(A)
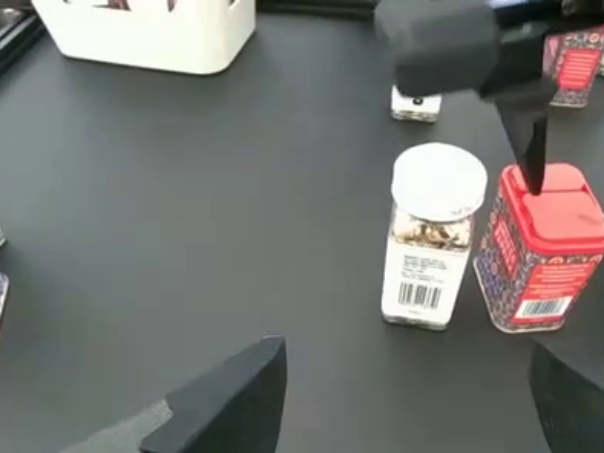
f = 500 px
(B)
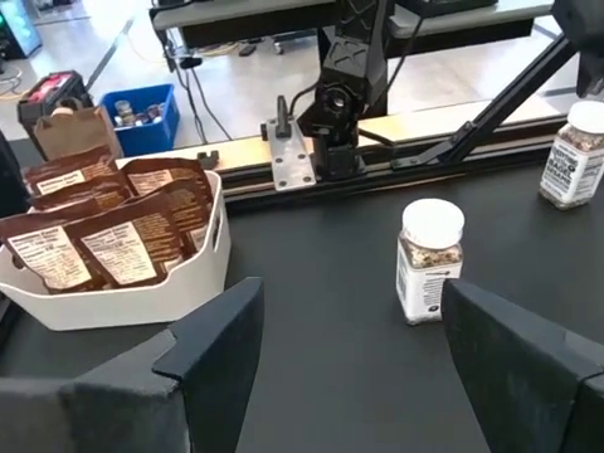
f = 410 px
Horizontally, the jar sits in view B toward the right.
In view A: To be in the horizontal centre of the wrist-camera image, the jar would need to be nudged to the left.
